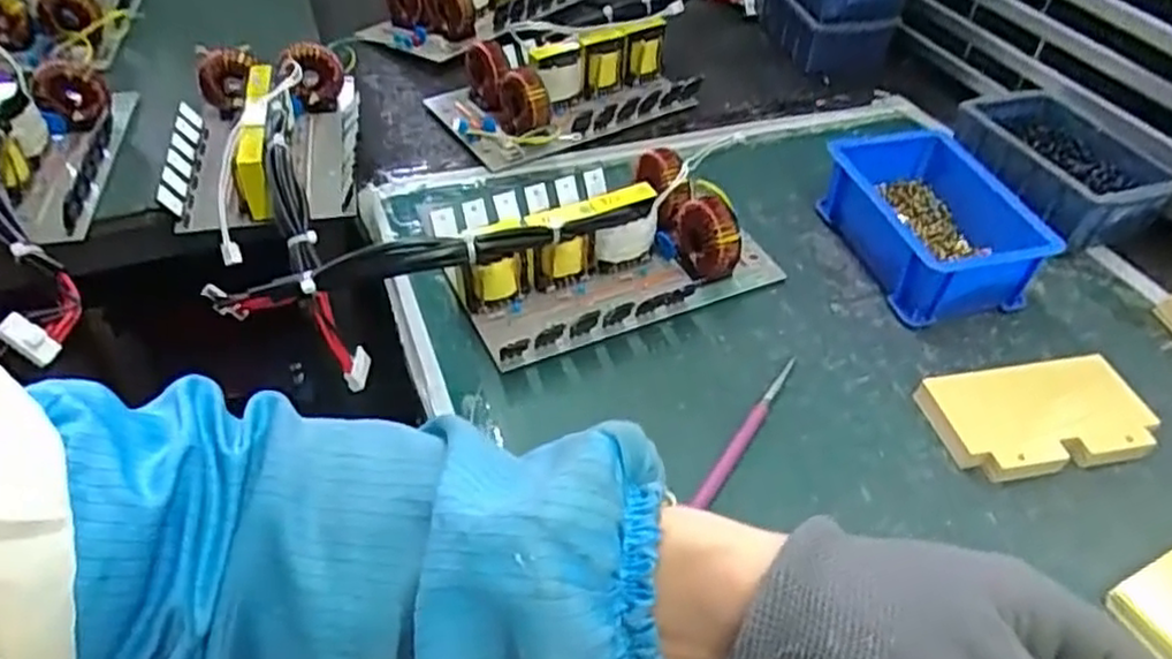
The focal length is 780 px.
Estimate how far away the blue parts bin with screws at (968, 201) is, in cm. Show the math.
Endpoints: (834, 140), (1018, 309)
Actual size ≈ 17.6 cm
Size in pixels = √((1018 - 834)² + (309 - 140)²) = 250 px
Depth = focal length × actual size / size in pixels = 780 × 17.6 / 250 = 54.9 cm
